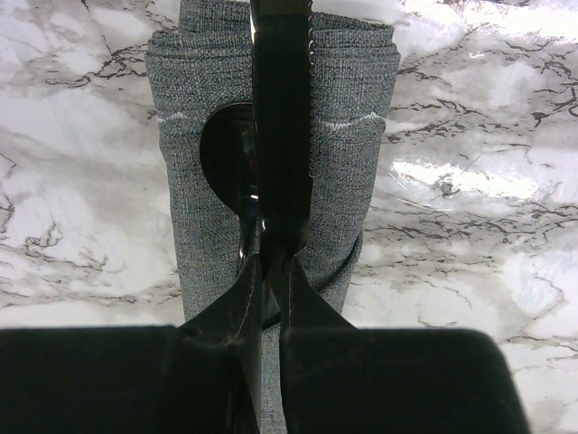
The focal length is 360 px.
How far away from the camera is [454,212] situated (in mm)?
159

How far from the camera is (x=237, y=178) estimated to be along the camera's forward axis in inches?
5.42

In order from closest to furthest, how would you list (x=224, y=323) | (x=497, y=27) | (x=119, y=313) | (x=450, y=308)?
(x=224, y=323), (x=497, y=27), (x=450, y=308), (x=119, y=313)

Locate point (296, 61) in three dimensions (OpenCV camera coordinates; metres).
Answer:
(0.001, -0.043, 0.096)

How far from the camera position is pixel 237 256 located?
0.163 metres

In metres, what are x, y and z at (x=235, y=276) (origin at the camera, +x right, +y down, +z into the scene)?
(-0.027, 0.027, 0.168)

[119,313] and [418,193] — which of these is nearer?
[418,193]

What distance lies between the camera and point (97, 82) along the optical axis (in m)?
0.151

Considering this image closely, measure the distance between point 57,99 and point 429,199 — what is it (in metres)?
0.172

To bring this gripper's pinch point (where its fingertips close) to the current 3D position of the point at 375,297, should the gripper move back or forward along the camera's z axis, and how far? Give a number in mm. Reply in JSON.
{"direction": "forward", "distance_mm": 40}

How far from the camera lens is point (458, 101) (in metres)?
0.136

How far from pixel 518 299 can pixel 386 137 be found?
0.110 m

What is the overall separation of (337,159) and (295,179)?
17 millimetres

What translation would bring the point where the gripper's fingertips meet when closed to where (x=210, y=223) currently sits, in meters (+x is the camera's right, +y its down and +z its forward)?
(-0.029, -0.018, 0.004)

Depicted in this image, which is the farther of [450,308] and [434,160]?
[450,308]

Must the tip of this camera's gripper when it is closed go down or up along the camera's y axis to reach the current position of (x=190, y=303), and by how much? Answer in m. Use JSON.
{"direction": "down", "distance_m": 0.022}

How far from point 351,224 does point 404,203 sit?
0.110ft

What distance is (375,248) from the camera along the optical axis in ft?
0.570

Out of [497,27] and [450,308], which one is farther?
[450,308]

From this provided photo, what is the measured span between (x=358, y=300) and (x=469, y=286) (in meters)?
0.056

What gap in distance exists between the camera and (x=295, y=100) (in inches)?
4.02

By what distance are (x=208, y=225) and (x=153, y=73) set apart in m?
0.064

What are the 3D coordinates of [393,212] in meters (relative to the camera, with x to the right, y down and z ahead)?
(0.047, -0.003, 0.163)

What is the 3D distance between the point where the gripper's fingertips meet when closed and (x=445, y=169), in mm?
82

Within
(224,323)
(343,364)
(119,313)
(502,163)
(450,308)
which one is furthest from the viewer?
(119,313)

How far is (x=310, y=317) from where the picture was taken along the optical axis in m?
0.084

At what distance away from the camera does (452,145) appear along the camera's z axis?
0.145 metres
